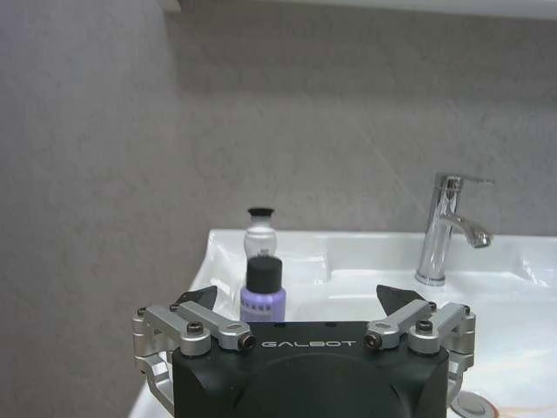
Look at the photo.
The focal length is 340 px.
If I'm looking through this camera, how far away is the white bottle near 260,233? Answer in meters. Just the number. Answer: 0.43
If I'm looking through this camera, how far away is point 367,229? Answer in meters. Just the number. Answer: 0.64
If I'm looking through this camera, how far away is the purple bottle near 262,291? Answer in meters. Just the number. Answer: 0.32
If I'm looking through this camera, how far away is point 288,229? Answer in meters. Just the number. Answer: 0.63
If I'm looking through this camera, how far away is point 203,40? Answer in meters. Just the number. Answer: 0.55
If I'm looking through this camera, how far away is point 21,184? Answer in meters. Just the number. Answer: 0.59
